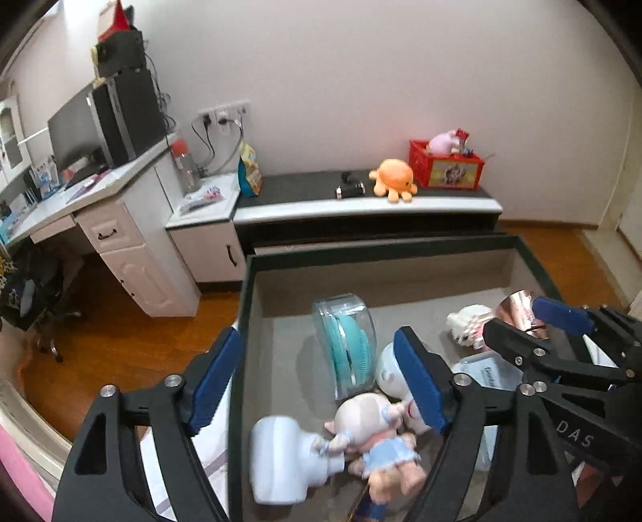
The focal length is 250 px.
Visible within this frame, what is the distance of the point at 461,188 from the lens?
96.7 centimetres

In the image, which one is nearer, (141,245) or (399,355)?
(399,355)

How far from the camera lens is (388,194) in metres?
0.896

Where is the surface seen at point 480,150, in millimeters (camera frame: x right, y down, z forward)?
(907, -622, 1028)

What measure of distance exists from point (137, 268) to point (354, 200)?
35.57 inches

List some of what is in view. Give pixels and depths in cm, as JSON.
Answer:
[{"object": "white round-headed toy", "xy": [391, 371], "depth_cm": 13.7}, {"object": "teal silicone brush", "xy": [344, 345], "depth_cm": 14.8}, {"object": "dark-rimmed storage box", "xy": [246, 304], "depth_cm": 17.4}, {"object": "blue dress", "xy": [389, 454], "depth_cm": 9.8}]

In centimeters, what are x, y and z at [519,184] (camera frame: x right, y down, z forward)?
(135.9, -52.6, 115.7)

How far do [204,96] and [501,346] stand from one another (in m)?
1.217

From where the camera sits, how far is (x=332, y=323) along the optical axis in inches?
6.01

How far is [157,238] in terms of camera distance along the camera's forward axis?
0.810 meters

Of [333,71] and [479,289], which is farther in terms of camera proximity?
[333,71]

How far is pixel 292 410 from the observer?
15.8cm

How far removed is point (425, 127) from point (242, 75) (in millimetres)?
869

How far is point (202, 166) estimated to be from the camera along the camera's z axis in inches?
41.29

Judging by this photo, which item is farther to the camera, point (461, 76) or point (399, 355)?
point (461, 76)

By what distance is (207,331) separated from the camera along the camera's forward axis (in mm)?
1017

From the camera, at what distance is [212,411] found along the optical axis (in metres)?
0.074

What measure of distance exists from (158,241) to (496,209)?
1.417m
